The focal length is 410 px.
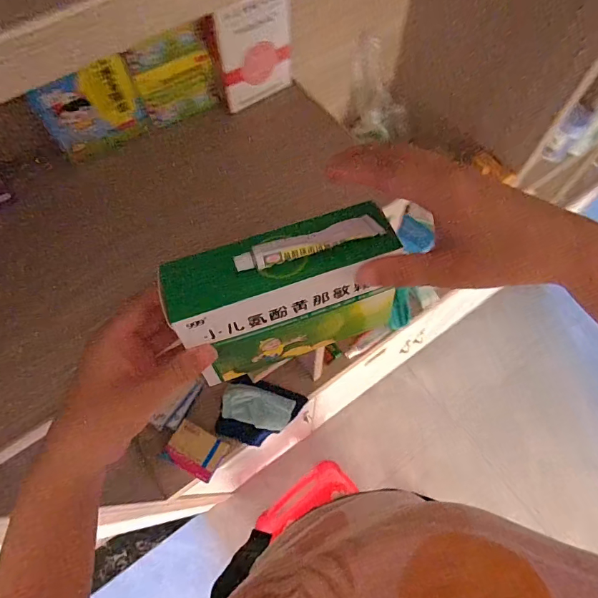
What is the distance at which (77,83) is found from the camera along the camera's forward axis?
0.397 metres

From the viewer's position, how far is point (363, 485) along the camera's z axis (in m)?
1.721

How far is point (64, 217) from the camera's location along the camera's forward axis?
1.551ft

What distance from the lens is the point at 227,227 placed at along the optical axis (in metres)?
0.568

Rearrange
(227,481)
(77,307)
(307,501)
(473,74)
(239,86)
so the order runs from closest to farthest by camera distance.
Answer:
(239,86)
(77,307)
(473,74)
(307,501)
(227,481)

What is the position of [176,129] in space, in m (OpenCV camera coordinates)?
(-0.146, -0.202, 0.491)

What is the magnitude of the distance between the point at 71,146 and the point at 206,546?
5.525 feet

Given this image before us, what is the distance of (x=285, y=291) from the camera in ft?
0.886

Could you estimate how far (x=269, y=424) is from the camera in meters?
0.906

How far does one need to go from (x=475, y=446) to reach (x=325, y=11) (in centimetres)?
167.9

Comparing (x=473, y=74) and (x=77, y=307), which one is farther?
(x=473, y=74)

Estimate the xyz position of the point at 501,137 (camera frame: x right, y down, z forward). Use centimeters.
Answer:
(31.7, -25.2, 64.3)

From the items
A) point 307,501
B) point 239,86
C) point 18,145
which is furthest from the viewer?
point 307,501

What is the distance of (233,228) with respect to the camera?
1.867 ft

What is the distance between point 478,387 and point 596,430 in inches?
18.16

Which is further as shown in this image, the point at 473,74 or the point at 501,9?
the point at 473,74

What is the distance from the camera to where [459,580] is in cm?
19.9

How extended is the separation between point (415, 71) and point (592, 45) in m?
0.295

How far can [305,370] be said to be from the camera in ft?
3.143

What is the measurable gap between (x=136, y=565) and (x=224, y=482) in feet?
1.569

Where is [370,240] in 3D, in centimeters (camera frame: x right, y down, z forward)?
(4.6, -3.7, 26.3)

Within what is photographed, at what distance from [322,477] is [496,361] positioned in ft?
3.016
